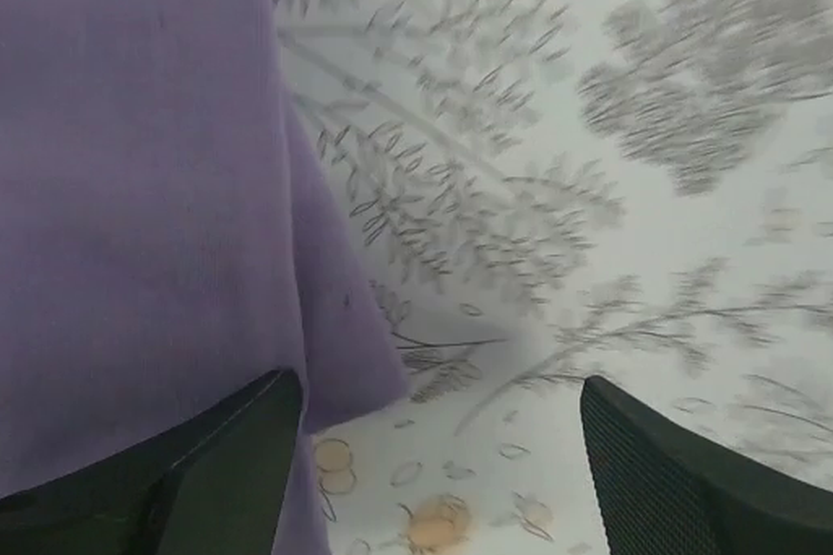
Report fingertip-to-purple fabric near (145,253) range. Give it in m. Digits only.
0.073
